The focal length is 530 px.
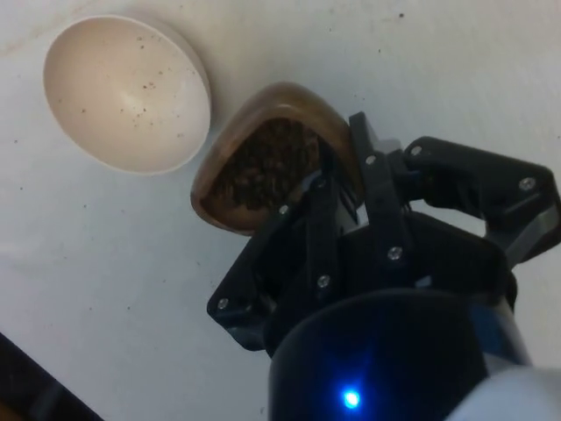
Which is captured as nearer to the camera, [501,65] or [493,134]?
[501,65]

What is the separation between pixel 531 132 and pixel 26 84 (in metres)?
0.399

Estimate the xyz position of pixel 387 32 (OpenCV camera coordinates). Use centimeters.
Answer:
(7.3, -13.0, 37.4)

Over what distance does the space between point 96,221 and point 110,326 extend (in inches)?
6.17

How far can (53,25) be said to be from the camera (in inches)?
15.90

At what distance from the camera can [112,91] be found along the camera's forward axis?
1.381ft

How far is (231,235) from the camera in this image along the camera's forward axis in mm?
506

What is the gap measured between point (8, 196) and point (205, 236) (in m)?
0.192

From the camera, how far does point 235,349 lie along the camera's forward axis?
611 millimetres

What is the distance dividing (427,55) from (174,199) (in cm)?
24.9

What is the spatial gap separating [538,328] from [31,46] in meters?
0.518

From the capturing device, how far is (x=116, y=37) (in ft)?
1.292

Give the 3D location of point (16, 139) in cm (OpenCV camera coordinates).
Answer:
(-23.4, -7.0, 47.3)

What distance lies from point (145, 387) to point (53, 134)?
14.22 inches

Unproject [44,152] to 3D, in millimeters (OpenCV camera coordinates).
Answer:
(-211, -60, 477)

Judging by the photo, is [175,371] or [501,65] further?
[175,371]

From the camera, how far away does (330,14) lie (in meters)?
0.371

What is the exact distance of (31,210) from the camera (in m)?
0.523

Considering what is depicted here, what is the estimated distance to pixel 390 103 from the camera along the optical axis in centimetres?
40.6

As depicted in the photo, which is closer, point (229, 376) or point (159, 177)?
point (159, 177)

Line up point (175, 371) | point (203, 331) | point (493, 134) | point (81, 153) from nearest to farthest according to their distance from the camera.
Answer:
point (493, 134), point (81, 153), point (203, 331), point (175, 371)

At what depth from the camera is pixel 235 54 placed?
39.8 cm

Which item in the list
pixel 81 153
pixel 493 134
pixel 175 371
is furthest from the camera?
pixel 175 371
